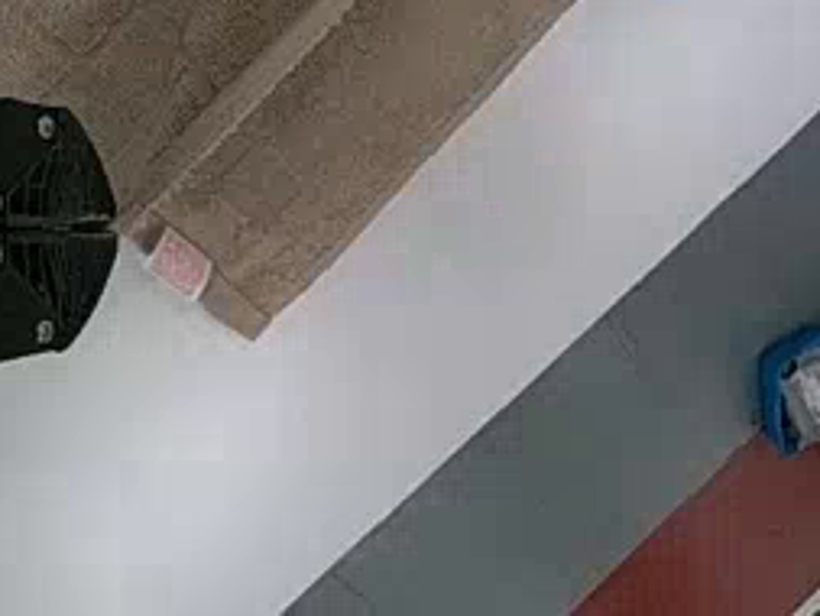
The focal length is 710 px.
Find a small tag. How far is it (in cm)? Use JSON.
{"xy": [176, 264], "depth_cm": 31.0}
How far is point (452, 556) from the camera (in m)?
1.630
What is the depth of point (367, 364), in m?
0.367
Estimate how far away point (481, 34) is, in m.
0.331
